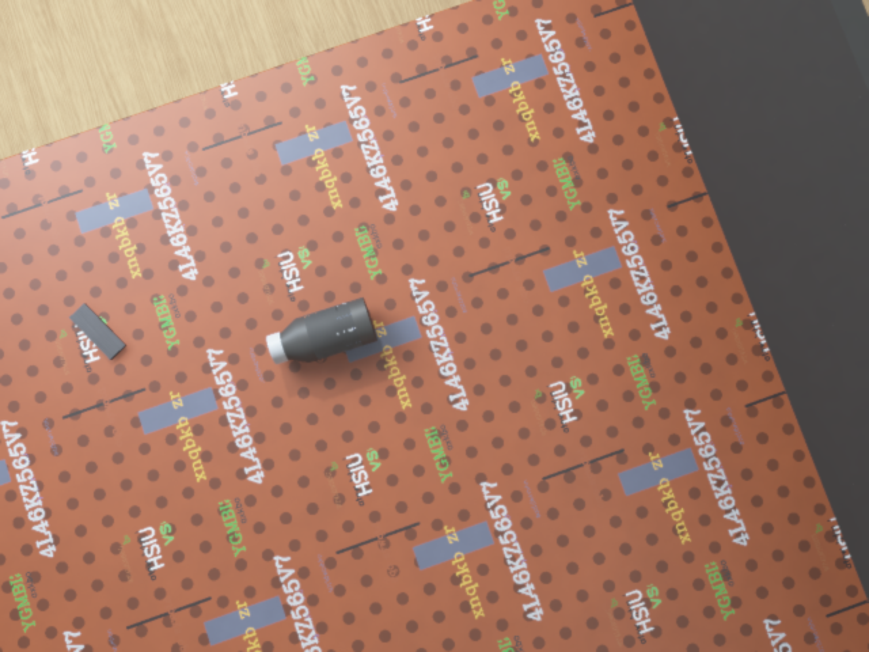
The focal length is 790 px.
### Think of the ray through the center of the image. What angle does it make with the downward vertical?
5°

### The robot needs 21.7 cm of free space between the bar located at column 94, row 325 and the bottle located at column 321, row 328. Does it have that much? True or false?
false

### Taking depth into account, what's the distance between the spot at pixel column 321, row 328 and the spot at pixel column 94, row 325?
24.2 cm

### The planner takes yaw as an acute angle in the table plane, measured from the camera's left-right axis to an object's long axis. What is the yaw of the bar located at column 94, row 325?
45°

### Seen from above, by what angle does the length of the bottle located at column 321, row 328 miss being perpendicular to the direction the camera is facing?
18°

